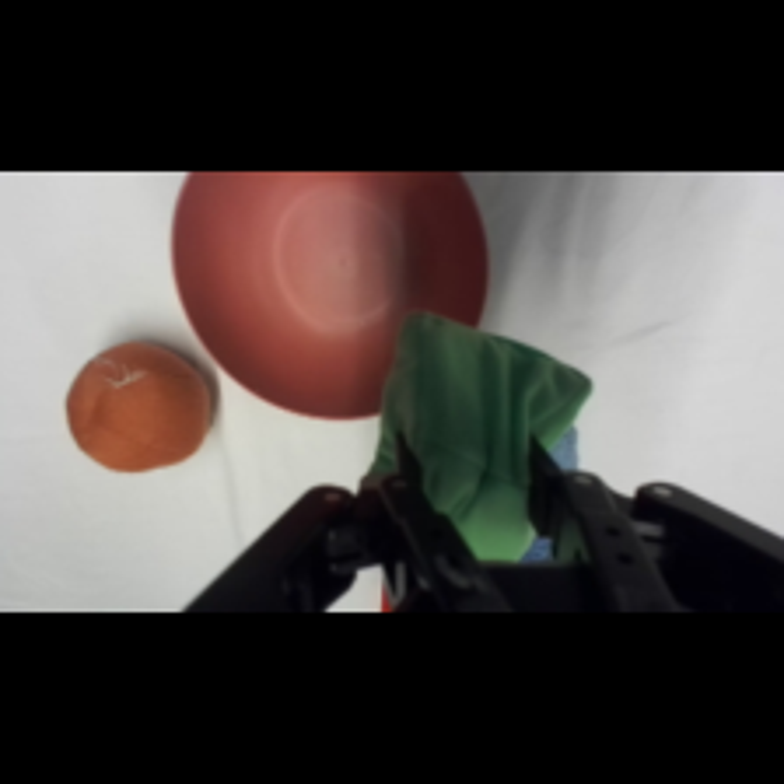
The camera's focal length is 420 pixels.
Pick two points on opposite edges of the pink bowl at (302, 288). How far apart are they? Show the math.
Real span ≈ 17.4 cm
Edges: (183, 295), (484, 295)
Span in pixels = 484 − 183 = 301 px
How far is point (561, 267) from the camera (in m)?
0.28
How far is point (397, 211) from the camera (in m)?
0.27
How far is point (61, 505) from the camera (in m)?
0.40
